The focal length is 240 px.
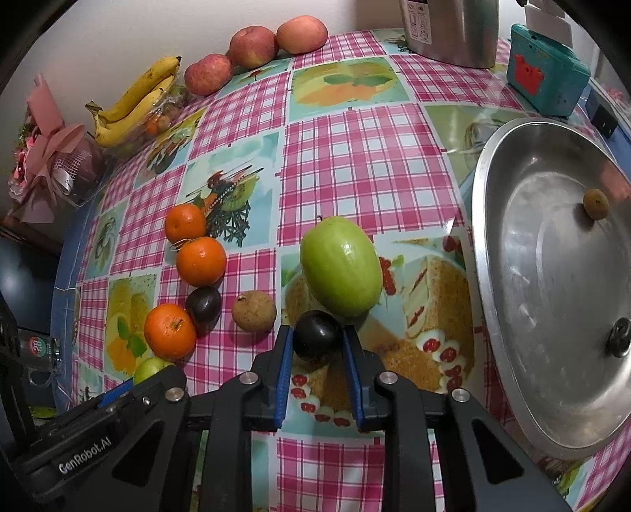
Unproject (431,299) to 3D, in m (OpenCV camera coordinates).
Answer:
(0.064, 0.016, 0.121)

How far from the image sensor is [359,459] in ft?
0.34

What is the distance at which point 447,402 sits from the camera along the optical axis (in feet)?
0.20

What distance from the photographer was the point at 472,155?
0.13 m

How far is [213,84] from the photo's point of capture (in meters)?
0.26

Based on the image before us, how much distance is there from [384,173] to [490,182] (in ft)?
0.23

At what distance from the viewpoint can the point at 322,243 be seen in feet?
0.36

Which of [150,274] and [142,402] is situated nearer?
[142,402]

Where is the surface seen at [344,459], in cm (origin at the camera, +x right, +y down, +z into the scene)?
(1.7, 10.8, 10.7)

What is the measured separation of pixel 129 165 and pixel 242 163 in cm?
28.6

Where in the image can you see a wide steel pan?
(552, 373)

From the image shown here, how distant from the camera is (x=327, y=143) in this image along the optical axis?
17.0 centimetres

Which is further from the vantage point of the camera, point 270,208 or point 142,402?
point 270,208

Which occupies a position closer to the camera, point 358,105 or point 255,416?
point 255,416

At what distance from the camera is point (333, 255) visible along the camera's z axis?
0.349 feet

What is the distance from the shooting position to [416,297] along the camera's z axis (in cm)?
12.3

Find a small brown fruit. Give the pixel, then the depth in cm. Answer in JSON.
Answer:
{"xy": [253, 310], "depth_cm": 12.7}

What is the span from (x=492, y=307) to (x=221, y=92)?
399 millimetres

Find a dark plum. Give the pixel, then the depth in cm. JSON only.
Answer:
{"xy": [203, 304], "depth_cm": 14.2}
